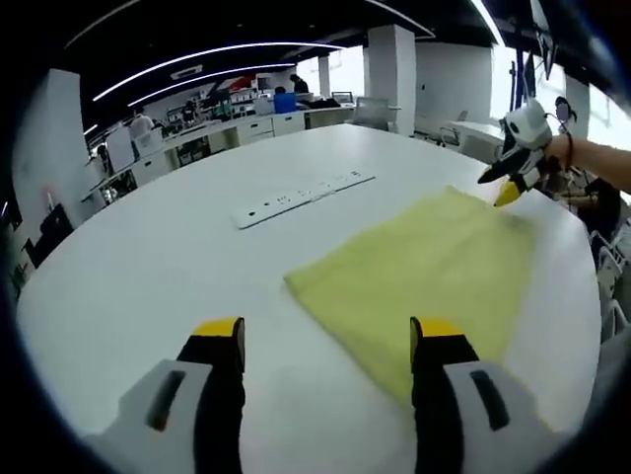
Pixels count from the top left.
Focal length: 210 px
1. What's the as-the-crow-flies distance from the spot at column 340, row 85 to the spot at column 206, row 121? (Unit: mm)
Just about 3741 millimetres.
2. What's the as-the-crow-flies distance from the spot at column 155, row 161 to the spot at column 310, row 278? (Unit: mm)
Just about 2055 millimetres.
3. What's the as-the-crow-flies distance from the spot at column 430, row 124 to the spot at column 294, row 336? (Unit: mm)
Just about 5385 millimetres.
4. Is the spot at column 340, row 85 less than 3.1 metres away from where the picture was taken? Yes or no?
no
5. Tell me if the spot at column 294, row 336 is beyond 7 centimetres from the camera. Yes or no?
yes
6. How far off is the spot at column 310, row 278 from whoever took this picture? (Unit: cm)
It's about 21.0 centimetres away.
